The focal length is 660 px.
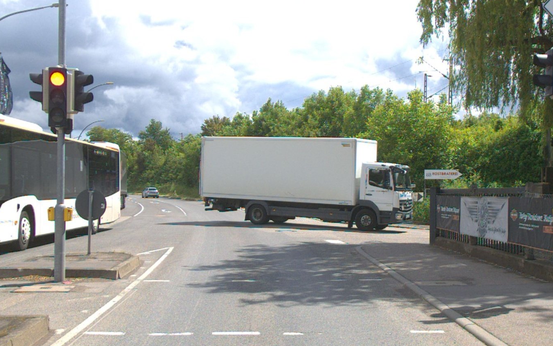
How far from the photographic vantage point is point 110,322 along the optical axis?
734cm

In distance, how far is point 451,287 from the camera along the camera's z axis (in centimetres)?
964

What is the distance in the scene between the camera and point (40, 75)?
10.2m

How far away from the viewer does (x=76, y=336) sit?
676cm

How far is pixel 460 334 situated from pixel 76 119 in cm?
695

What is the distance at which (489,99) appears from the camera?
20.6 m

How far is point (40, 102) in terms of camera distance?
1006cm

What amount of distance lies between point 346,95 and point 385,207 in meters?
26.9

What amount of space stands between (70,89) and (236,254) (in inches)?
230

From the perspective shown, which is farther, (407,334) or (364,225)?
(364,225)

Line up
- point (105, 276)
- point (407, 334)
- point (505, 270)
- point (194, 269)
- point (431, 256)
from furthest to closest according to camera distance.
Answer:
point (431, 256)
point (194, 269)
point (505, 270)
point (105, 276)
point (407, 334)

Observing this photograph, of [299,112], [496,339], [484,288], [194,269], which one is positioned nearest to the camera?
[496,339]

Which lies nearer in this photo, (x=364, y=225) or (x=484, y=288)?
(x=484, y=288)

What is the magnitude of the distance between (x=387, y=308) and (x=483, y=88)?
45.1 ft

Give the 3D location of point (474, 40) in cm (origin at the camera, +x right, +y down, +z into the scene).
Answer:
(576, -367, 1907)

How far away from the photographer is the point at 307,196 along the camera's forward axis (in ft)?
88.0

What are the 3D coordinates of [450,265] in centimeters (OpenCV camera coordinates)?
(320, 162, 1203)

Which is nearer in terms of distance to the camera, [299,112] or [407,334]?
[407,334]

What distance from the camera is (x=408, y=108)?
121 ft

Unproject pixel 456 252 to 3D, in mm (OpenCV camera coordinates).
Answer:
(3954, 1672, 14348)

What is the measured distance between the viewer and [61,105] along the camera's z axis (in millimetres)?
10070

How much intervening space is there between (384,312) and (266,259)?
6.35 metres

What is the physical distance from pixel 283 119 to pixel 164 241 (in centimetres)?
3903
